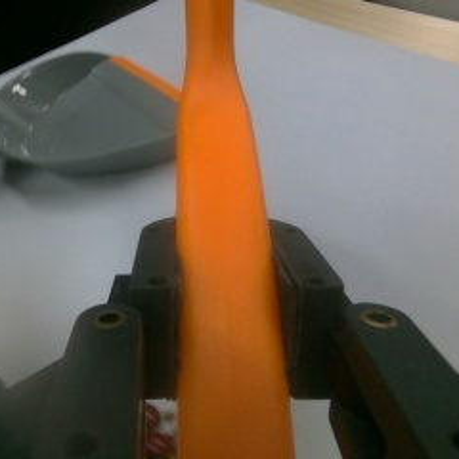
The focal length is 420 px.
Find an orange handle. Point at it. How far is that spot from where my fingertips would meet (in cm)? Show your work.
Where the fingertips would meet: pixel (213, 253), depth ~ 11.2 cm
Orange handle: pixel (234, 389), depth ~ 7.3 cm
Forward = object depth - fingertip depth = 7.3 - 11.2 = -3.9 cm
Right of the fingertips ~ 0.1 cm
Down from the fingertips ~ 2.2 cm
Total distance = sqrt(forward**2 + right**2 + down**2) = sqrt((-3.9)**2 + 0.1**2 + 2.2**2) = 4.5 cm
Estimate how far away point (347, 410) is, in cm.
6.8
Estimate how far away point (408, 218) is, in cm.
22.1
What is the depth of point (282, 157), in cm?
27.2
